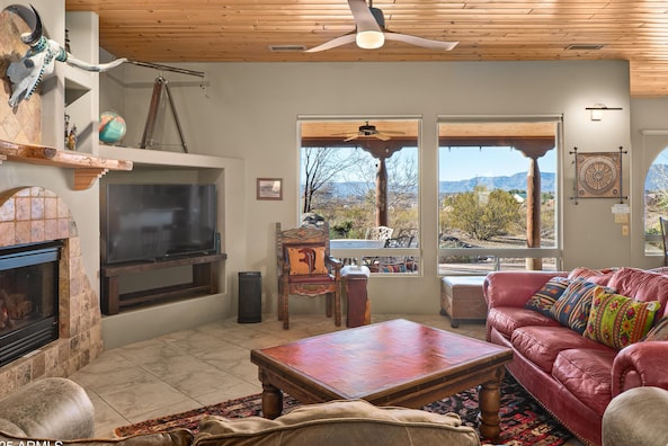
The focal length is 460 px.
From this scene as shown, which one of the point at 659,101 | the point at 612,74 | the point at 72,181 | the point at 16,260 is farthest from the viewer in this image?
the point at 659,101

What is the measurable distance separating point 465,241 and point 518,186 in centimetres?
95

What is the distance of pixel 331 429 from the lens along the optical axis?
0.79 meters

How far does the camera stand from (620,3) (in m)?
3.75

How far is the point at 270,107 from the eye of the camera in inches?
214

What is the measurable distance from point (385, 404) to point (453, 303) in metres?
3.05

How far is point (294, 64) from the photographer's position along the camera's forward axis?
5.38 m

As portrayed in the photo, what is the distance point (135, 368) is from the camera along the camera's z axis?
358cm

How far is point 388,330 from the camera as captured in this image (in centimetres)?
294

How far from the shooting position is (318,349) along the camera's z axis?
2.55 meters

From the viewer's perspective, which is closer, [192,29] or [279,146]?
[192,29]

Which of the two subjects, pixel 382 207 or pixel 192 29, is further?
pixel 382 207

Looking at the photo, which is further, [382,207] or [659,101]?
[659,101]

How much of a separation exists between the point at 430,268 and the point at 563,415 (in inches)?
122

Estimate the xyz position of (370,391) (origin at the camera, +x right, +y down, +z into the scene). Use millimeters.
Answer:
(158, 735, 1991)

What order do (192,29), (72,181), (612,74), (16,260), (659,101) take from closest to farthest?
(16,260) → (72,181) → (192,29) → (612,74) → (659,101)

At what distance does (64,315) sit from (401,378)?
275cm

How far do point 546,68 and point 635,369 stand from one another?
4.30 metres

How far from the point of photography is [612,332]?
2.61m

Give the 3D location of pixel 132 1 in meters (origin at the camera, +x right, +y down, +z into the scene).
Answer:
(-1.62, -1.78, 3.75)

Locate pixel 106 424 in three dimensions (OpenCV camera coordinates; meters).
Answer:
(-1.31, 1.15, 2.65)

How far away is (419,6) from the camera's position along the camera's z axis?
381cm

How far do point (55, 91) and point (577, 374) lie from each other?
3.92 m
